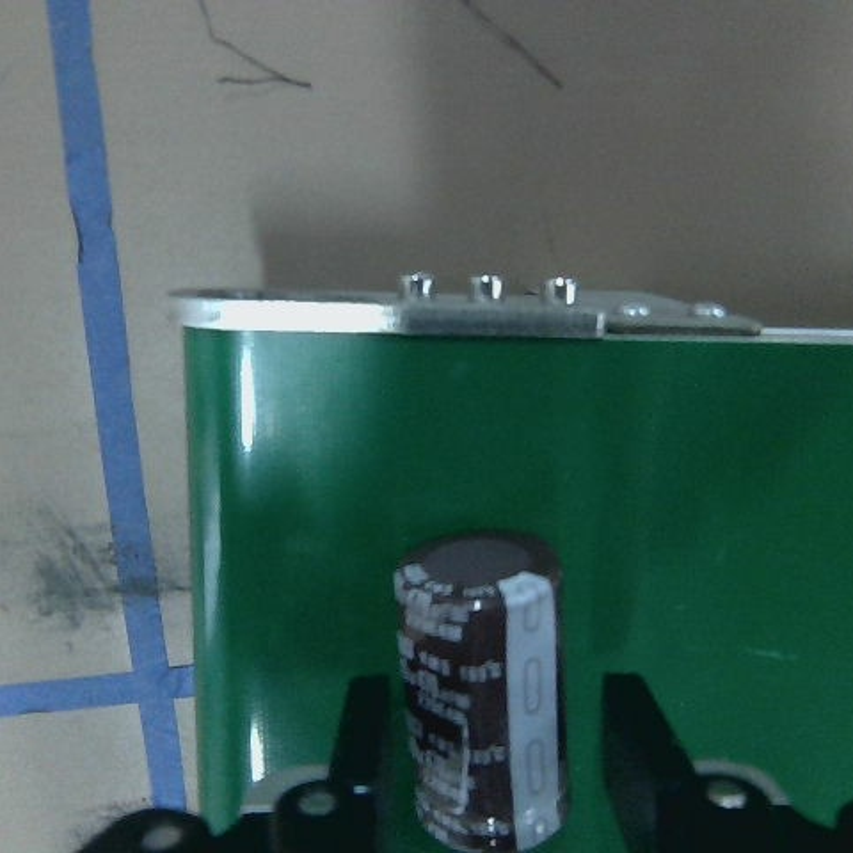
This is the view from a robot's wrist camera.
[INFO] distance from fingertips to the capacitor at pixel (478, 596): 1.3 in
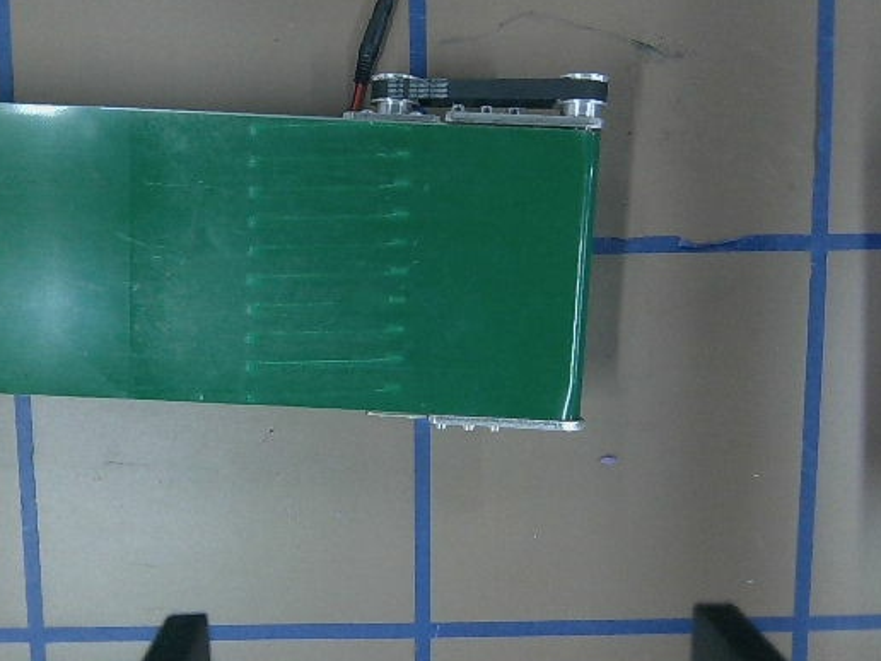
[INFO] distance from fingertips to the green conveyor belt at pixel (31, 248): 12.9 in
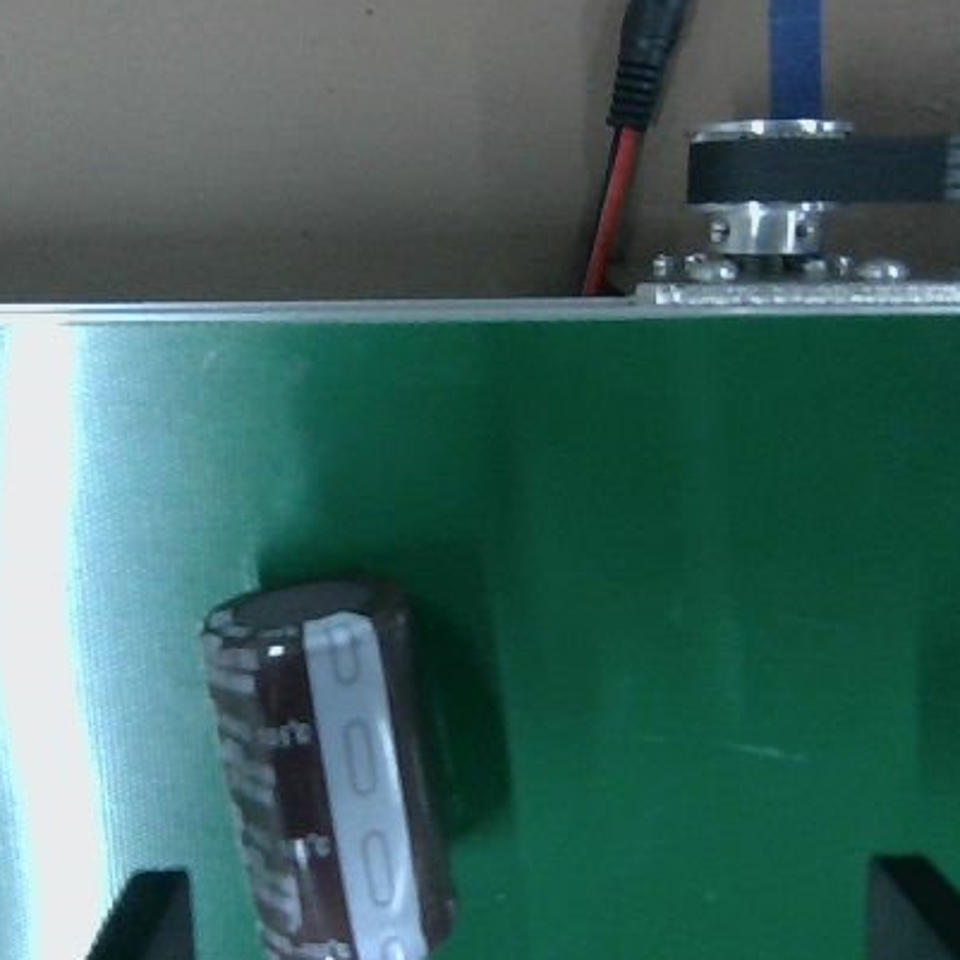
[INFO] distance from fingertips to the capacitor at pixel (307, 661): 1.8 in
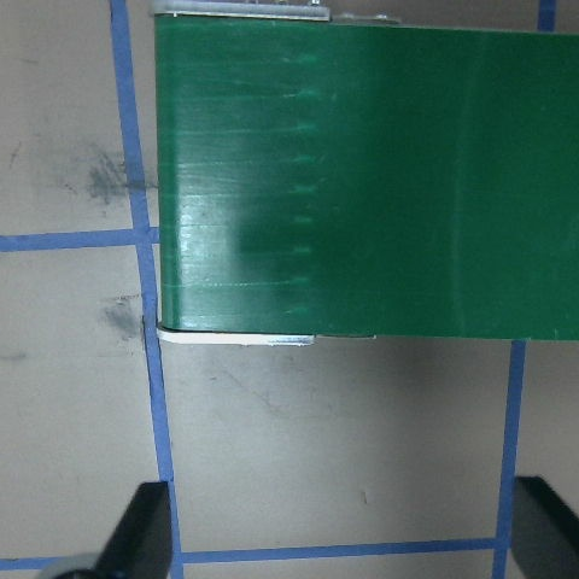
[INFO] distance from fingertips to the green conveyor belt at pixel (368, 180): 6.3 in
